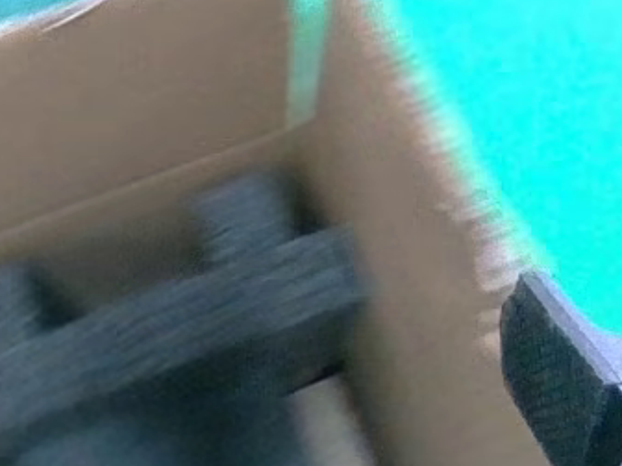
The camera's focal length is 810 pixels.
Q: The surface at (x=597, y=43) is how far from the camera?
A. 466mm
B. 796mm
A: A
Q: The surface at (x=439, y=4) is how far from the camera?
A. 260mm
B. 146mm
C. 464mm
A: C
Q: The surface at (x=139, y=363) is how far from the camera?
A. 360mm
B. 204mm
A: A
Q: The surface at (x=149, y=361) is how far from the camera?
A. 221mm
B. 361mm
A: B
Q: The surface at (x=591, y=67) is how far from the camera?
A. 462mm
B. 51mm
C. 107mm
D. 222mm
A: A
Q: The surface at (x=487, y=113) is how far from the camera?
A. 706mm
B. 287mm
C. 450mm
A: C
